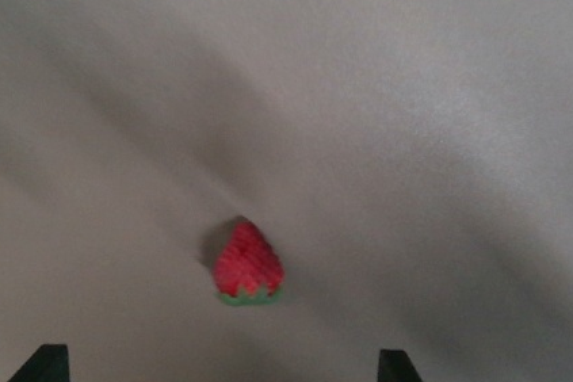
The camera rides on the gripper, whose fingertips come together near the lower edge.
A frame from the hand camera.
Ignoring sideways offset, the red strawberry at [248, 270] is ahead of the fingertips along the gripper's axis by 6 cm.
